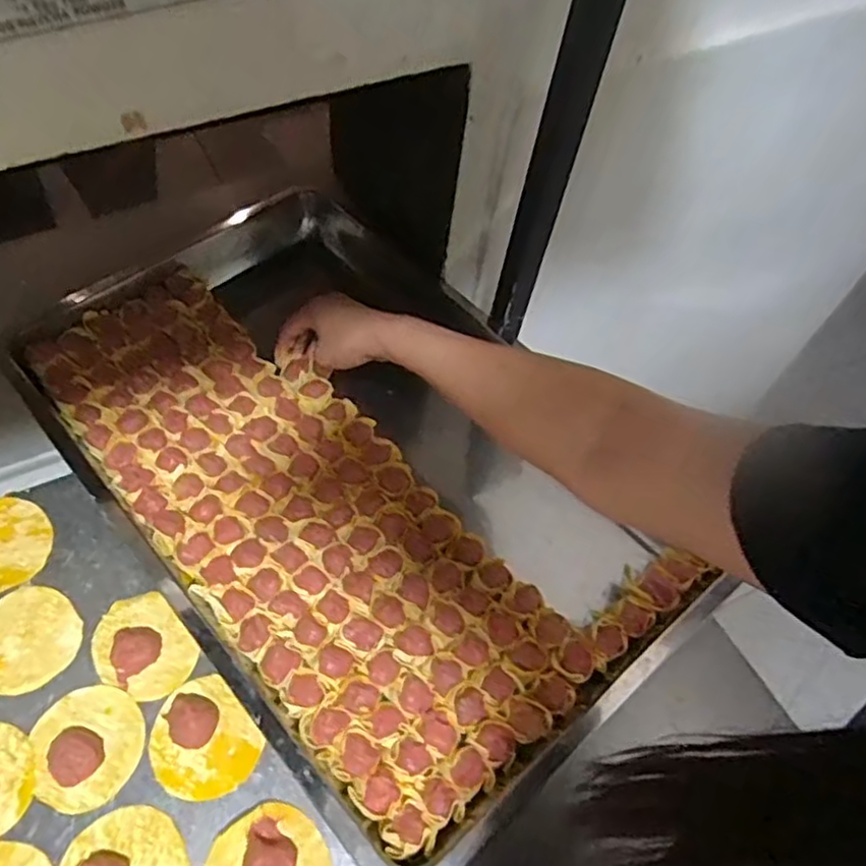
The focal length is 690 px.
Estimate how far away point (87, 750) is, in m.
0.495
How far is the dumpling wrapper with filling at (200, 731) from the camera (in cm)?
50.3
